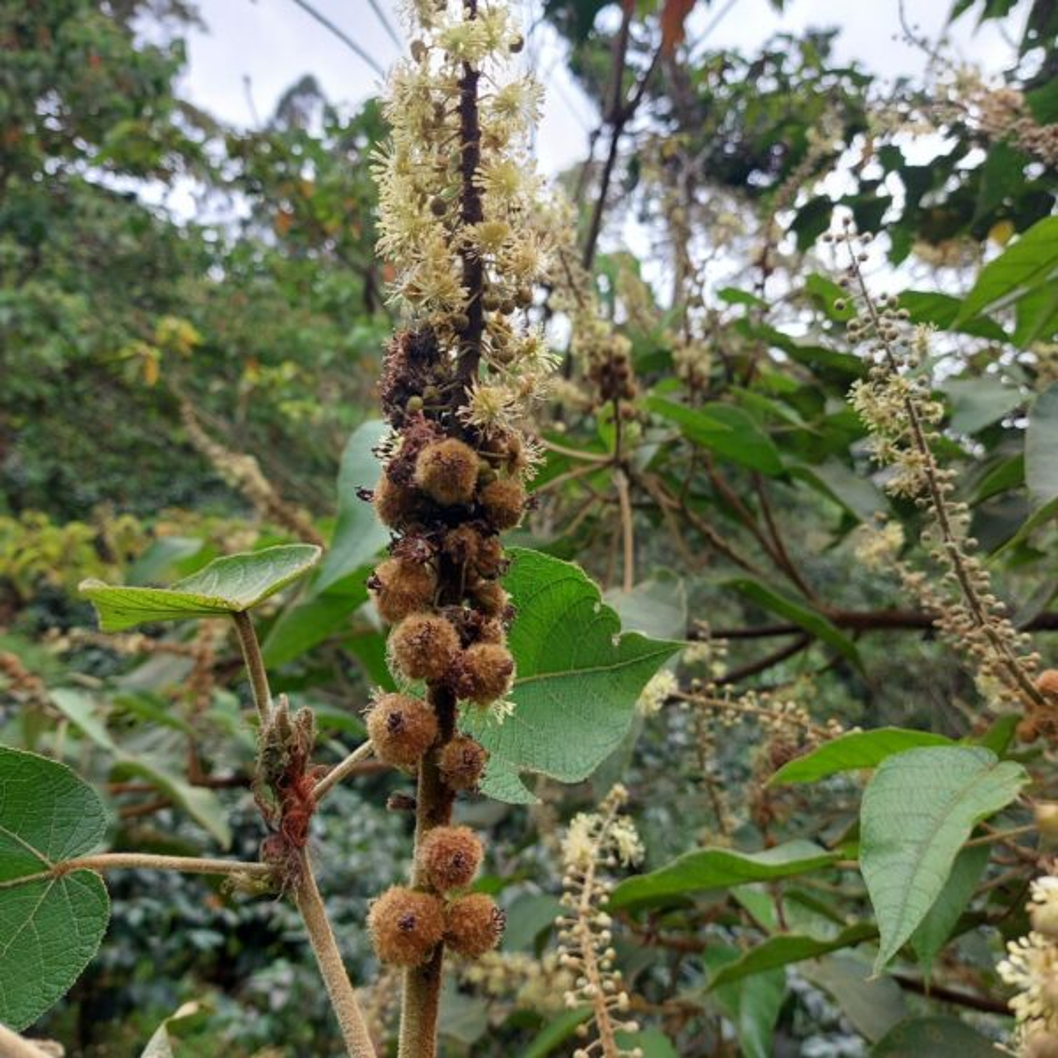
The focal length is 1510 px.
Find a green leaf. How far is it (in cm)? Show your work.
Position in the image: (563, 679)
Opposite edges: (531, 799), (584, 573)
Size in pixels = sqrt((584 - 531)^2 + (799 - 573)^2) = 232 px
Actual size ≈ 3.8 cm
Distance = focal length * actual size / size in pixels = 1510 * 3.8 / 232 = 24.7 cm
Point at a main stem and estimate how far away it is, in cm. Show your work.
Position in the image: (424, 822)
Opposite edges: (417, 1055), (441, 688)
Size in pixels = sqrt((441 - 417)^2 + (1055 - 688)^2) = 368 px
Actual size ≈ 4.7 cm
Distance = focal length * actual size / size in pixels = 1510 * 4.7 / 368 = 19.3 cm
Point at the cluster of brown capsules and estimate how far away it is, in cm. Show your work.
Position in the image: (441, 635)
Opposite edges: (420, 963), (441, 344)
Size in pixels = sqrt((441 - 420)^2 + (963 - 344)^2) = 619 px
Actual size ≈ 8.3 cm
Distance = focal length * actual size / size in pixels = 1510 * 8.3 / 619 = 20.2 cm
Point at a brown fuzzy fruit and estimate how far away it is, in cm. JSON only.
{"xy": [406, 926], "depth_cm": 19.0}
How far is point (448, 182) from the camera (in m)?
0.22
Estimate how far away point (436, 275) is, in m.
0.21
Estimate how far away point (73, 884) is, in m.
0.22
